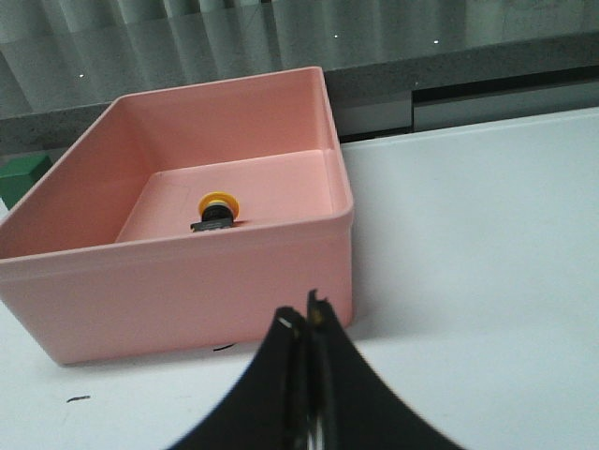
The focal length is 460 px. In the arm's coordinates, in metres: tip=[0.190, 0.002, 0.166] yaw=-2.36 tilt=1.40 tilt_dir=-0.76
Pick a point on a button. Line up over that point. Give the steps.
Button: pixel (217, 210)
Spot straight below the gripper: below the image
Gap right in the image: about -0.097 m
Gap up in the image: about 0.281 m
Image right, in the arm's axes = (cos(yaw), sin(yaw)) = (cos(-2.36), sin(-2.36)) = (-0.710, -0.704)
Image up, in the arm's axes = (-sin(yaw), cos(yaw)) = (0.704, -0.710)
Move = gap right * image right + gap up * image up = -0.097 * (-0.710, -0.704) + 0.281 * (0.704, -0.710) = (0.267, -0.131) m
Target = tip + move = (0.190, 0.002) + (0.267, -0.131) = (0.457, -0.129) m
Distance to move = sqrt(0.267^2 + (-0.131)^2) = 0.297 m
Lined up to begin with (within 0.02 m)? 0.297 >= 0.02, so no
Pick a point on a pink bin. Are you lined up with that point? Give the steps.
Pink bin: pixel (234, 273)
Spot straight below the gripper: below the image
Gap right in the image: about -0.057 m
Gap up in the image: about 0.143 m
Image right, in the arm's axes = (cos(yaw), sin(yaw)) = (cos(-2.36), sin(-2.36)) = (-0.710, -0.704)
Image up, in the arm's axes = (-sin(yaw), cos(yaw)) = (0.704, -0.710)
Move = gap right * image right + gap up * image up = -0.057 * (-0.710, -0.704) + 0.143 * (0.704, -0.710) = (0.141, -0.061) m
Target = tip + move = (0.190, 0.002) + (0.141, -0.061) = (0.331, -0.059) m
Distance to move = sqrt(0.141^2 + (-0.061)^2) = 0.154 m
Lined up (within 0.02 m)? 0.154 >= 0.02, so no
